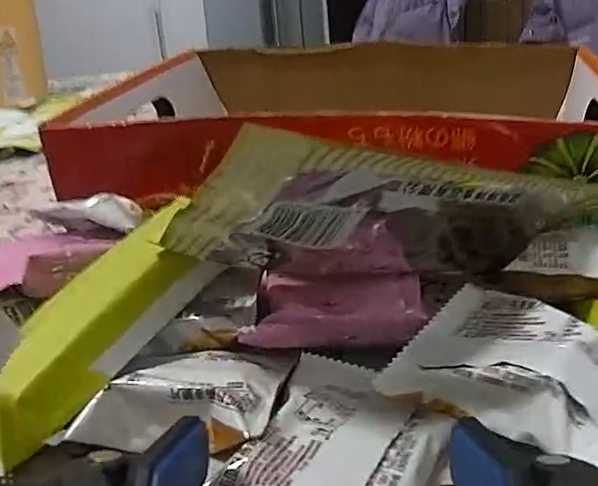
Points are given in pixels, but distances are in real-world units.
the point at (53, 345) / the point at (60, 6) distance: 3.260 metres
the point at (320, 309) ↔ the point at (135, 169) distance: 0.152 metres
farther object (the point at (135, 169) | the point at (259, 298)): The point at (135, 169)
